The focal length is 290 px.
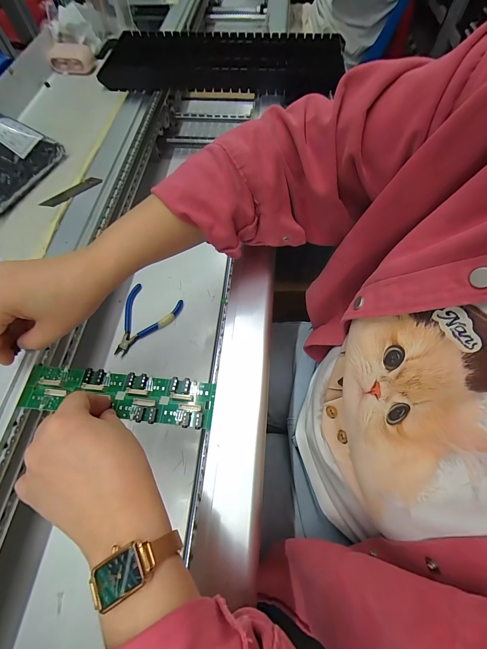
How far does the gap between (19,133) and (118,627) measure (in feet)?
1.671

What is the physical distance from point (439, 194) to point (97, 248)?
10.10 inches

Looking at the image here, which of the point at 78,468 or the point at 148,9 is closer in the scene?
the point at 78,468

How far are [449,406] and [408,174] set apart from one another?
164 mm

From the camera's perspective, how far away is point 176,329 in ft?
1.393

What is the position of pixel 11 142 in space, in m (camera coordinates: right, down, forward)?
(-0.291, -0.229, 0.360)

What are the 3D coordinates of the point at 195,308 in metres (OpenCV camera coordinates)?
(-0.072, -0.024, 0.435)

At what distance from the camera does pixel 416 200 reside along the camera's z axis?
214mm

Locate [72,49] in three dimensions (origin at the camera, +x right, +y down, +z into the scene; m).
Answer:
(-0.297, -0.479, 0.500)

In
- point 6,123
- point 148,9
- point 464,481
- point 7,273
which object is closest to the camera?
point 464,481

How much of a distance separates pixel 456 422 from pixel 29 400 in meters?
0.343

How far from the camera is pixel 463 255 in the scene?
0.591 feet

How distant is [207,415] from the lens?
0.265m

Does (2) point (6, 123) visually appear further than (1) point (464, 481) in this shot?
Yes

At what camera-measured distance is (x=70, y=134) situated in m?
0.485

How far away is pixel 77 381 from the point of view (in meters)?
0.282

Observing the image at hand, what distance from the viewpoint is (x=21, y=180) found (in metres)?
0.369

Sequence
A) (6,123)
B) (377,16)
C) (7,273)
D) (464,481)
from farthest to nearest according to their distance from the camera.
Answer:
(377,16), (6,123), (7,273), (464,481)

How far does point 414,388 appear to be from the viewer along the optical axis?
200 mm

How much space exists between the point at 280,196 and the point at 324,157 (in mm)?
46

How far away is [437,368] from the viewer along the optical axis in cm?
19.4

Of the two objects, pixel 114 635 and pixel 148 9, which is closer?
pixel 114 635

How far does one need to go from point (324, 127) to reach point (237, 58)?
0.379 meters
